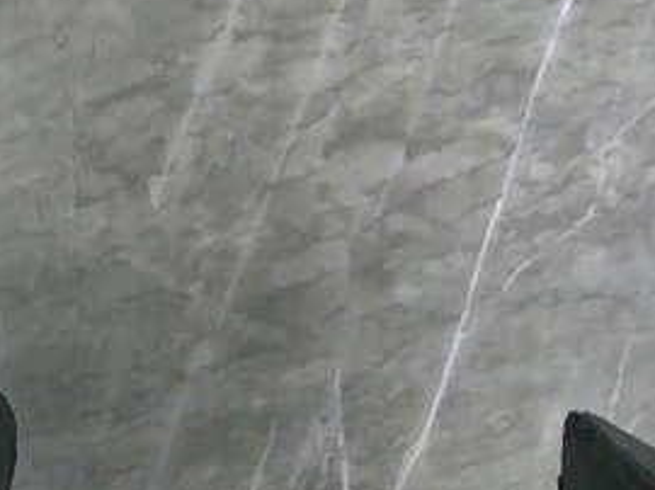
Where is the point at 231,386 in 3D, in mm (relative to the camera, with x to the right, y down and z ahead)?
(-26, 39, 257)

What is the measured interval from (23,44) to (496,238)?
152 millimetres

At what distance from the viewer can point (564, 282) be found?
0.32 m

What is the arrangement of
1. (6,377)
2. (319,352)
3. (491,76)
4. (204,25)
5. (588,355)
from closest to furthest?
(6,377), (204,25), (319,352), (491,76), (588,355)

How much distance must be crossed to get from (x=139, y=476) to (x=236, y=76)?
108mm

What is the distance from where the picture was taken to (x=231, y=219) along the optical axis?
0.25m

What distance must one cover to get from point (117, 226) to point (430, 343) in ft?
0.34

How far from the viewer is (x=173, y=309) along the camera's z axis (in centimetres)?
24.7

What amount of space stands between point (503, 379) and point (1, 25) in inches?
7.20

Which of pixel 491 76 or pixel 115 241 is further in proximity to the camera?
pixel 491 76

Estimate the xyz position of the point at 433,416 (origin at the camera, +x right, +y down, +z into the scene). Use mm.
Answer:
(33, 53, 293)

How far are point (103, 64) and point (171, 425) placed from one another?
94 mm

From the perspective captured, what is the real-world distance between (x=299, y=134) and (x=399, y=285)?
55 mm

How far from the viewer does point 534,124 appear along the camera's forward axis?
30.5cm

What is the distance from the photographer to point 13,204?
8.85 inches

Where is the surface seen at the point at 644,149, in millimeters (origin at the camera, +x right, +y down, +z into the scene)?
(109, -33, 331)

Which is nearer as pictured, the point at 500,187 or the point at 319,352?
the point at 319,352

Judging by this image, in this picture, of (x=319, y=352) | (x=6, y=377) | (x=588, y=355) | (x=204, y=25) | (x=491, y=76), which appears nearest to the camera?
(x=6, y=377)

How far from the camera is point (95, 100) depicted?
0.766 feet

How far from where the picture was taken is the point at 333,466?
0.903 ft

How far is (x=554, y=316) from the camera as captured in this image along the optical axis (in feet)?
1.03

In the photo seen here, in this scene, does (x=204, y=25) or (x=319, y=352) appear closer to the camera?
(x=204, y=25)

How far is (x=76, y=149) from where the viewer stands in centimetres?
23.2
